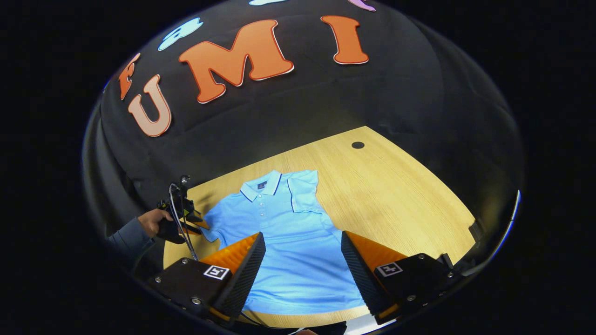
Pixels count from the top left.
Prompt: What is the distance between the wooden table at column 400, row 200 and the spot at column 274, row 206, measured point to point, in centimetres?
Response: Roughly 36.1 cm.

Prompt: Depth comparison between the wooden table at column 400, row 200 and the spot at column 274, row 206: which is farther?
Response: The spot at column 274, row 206.

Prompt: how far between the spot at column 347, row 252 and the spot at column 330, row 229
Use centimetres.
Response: Roughly 22.7 cm.

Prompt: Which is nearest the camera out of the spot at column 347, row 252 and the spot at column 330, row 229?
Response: The spot at column 347, row 252.

